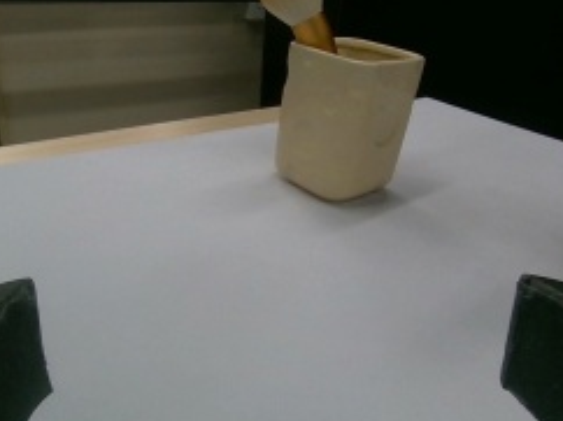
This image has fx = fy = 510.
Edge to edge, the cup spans 10.0cm.
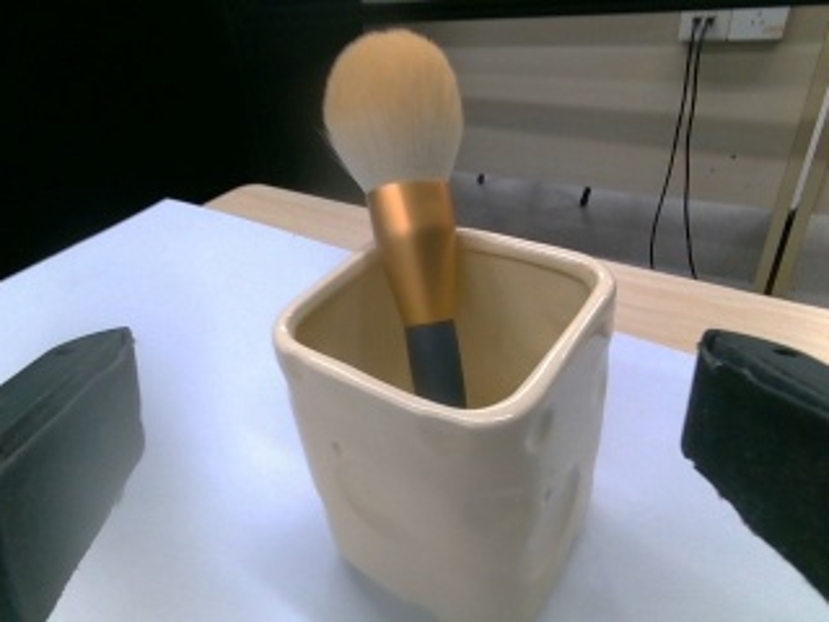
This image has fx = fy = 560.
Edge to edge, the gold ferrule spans 2.3cm.
